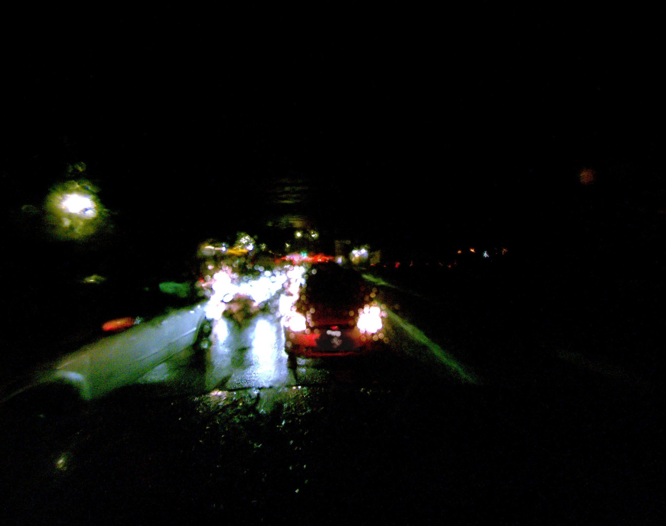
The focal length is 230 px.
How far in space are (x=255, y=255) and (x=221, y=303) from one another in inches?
387

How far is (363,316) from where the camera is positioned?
375 centimetres

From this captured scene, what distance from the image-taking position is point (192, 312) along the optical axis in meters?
4.02

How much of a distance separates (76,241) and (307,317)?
13797 millimetres

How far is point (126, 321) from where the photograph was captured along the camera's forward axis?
8.69 ft

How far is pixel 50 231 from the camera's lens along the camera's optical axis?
992cm

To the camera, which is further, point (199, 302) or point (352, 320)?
point (199, 302)

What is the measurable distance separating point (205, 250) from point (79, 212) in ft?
36.8

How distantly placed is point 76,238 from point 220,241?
573 inches

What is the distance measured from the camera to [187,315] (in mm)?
3883

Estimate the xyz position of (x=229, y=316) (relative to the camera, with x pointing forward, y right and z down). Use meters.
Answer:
(7.89, -3.53, 1.72)

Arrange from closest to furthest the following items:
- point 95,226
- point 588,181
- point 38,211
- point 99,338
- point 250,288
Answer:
point 99,338, point 588,181, point 250,288, point 38,211, point 95,226

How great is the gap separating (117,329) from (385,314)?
5.97 meters

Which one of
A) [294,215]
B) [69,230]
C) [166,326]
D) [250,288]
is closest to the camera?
[166,326]

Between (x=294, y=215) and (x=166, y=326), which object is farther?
(x=294, y=215)

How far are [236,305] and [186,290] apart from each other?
13.3ft

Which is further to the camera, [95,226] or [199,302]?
[95,226]

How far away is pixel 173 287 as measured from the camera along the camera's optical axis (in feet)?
13.2

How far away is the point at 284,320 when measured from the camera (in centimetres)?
398

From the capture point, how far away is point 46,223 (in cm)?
977

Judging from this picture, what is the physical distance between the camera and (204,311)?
172 inches

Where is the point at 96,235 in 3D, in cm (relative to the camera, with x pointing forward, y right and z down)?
(1187, -1208, -151)

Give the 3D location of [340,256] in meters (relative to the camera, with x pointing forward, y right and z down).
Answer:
(49.80, 1.35, -1.92)
